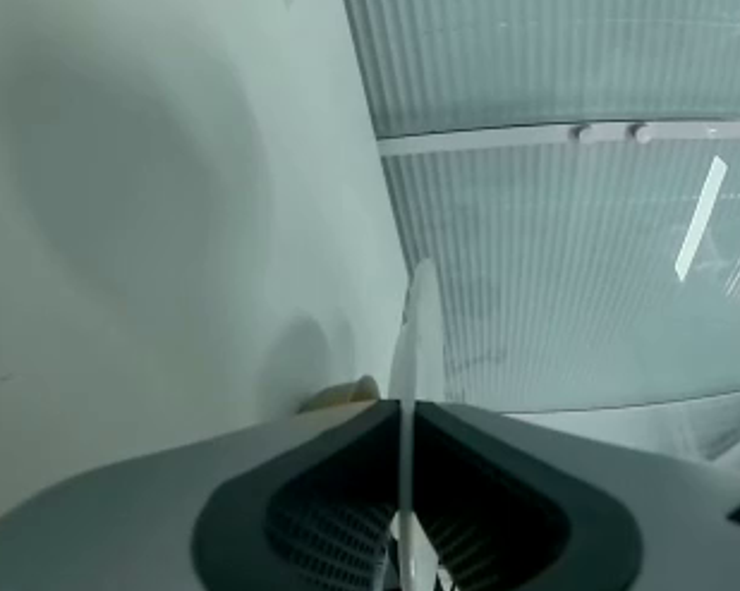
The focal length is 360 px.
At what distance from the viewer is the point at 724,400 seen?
976mm

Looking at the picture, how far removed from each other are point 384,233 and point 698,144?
0.592 meters

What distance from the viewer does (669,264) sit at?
654 millimetres

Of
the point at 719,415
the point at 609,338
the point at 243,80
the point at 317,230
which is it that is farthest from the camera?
the point at 719,415

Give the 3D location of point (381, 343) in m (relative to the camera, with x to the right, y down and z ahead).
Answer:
(0.018, 0.075, 0.567)

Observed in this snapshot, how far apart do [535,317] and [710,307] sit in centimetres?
49.0

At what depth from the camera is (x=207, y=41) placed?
177mm

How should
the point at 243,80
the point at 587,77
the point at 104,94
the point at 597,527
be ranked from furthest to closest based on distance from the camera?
the point at 587,77 > the point at 243,80 > the point at 104,94 > the point at 597,527

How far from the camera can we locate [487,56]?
452 millimetres

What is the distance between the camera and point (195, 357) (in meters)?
0.198

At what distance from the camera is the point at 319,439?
88 millimetres

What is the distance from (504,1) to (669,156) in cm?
40.7

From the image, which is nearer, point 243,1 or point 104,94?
point 104,94

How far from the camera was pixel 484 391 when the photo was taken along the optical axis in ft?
3.787

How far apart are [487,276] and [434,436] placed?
73.3cm

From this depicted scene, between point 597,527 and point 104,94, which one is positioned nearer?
point 597,527

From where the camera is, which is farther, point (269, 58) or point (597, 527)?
point (269, 58)

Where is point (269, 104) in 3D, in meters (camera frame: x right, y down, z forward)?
(-0.080, -0.144, 0.249)

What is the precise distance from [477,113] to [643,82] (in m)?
0.281

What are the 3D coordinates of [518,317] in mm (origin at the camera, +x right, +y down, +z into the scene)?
(368, 61, 863)

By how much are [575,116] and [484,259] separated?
0.351 m

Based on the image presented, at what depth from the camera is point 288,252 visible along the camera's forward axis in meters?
0.291

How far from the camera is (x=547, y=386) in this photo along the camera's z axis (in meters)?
1.085
